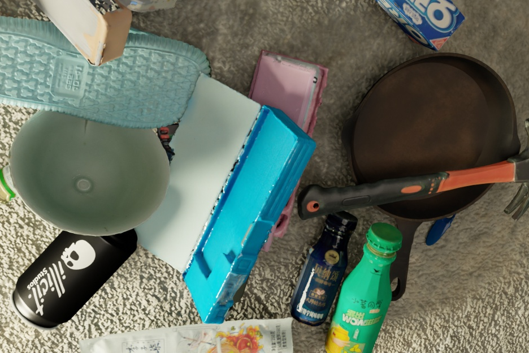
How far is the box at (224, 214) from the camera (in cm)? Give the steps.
Opposite edges: (289, 118), (195, 307)
Actual size ≈ 24.8 cm
Size in the image = √((289 - 195)² + (307 - 118)²) = 211 px
Focal length ≈ 520 px
Distance = focal length × actual size / size in the image = 520 × 24.8 / 211 = 61.1 cm
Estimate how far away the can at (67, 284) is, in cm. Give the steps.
Opposite edges: (132, 229), (38, 327)
Actual size ≈ 16.4 cm
Size in the image = √((132 - 38)² + (327 - 229)²) = 136 px
Distance = focal length × actual size / size in the image = 520 × 16.4 / 136 = 62.7 cm
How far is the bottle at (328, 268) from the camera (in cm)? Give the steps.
Opposite edges: (347, 211), (303, 323)
Actual size ≈ 16.3 cm
Size in the image = √((347 - 303)² + (323 - 211)²) = 120 px
Distance = focal length × actual size / size in the image = 520 × 16.3 / 120 = 70.6 cm
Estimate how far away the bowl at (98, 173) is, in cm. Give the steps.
Opposite edges: (7, 167), (169, 167)
Actual size ≈ 18.6 cm
Size in the image = 169 - 7 = 162 px
Distance = focal length × actual size / size in the image = 520 × 18.6 / 162 = 59.7 cm
